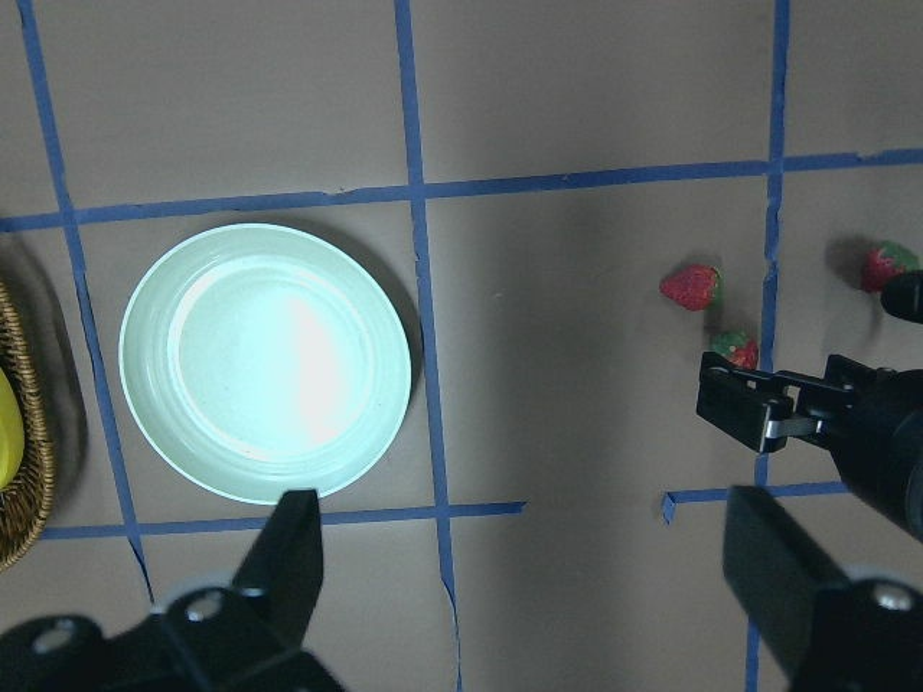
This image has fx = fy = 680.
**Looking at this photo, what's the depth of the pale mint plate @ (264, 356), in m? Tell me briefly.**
The depth of the pale mint plate @ (264, 356) is 0.471 metres.

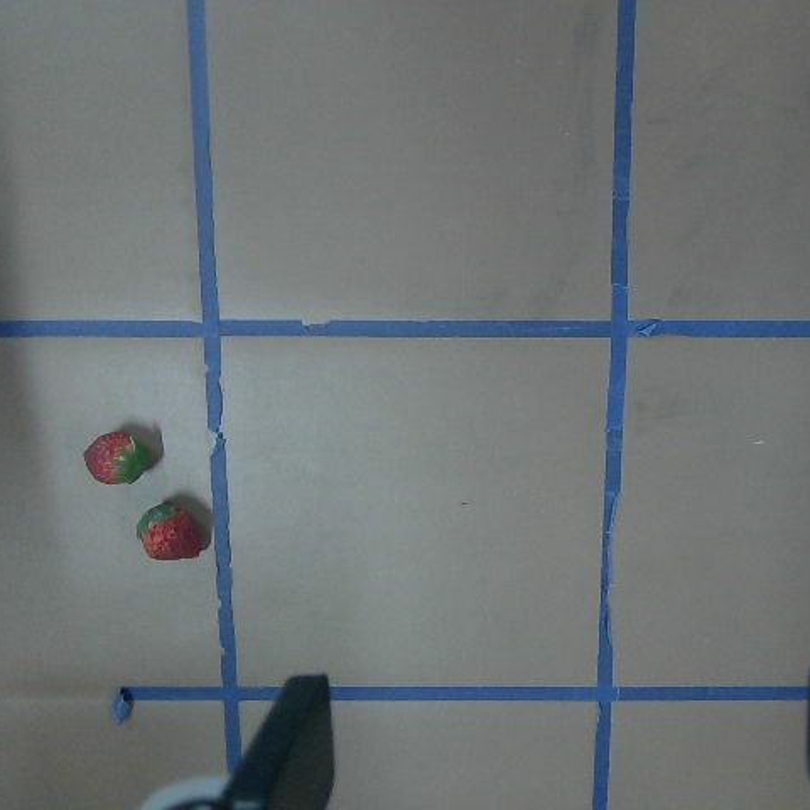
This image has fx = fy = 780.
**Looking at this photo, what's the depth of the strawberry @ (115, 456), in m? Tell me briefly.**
The depth of the strawberry @ (115, 456) is 0.454 metres.

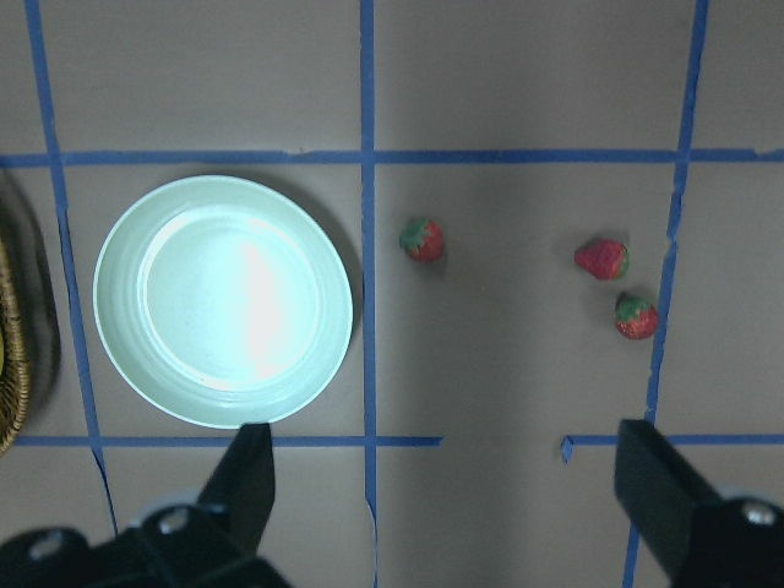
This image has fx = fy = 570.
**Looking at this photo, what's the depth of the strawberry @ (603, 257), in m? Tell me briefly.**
The depth of the strawberry @ (603, 257) is 0.425 metres.

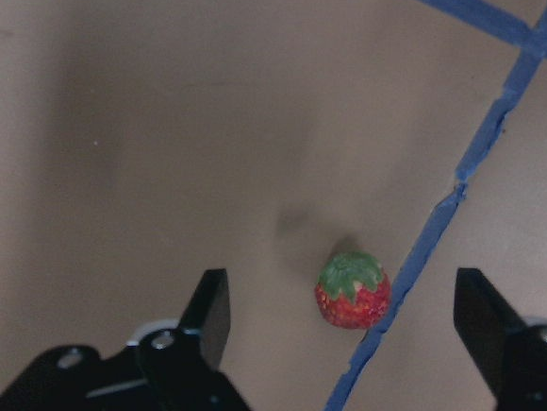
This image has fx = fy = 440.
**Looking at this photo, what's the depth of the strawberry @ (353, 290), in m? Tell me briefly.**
The depth of the strawberry @ (353, 290) is 0.176 metres.

